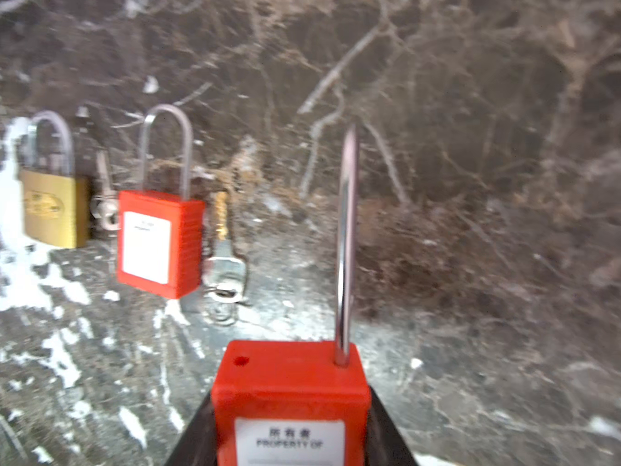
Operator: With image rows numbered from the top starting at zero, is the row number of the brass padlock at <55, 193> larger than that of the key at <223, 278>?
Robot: no
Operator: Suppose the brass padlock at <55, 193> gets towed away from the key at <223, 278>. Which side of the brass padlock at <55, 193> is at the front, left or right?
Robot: left
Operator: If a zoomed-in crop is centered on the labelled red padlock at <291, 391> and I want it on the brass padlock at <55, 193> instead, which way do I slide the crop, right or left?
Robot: left
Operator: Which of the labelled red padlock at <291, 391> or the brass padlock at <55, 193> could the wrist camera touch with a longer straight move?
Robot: the brass padlock
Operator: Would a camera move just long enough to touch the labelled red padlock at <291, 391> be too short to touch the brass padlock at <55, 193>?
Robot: yes
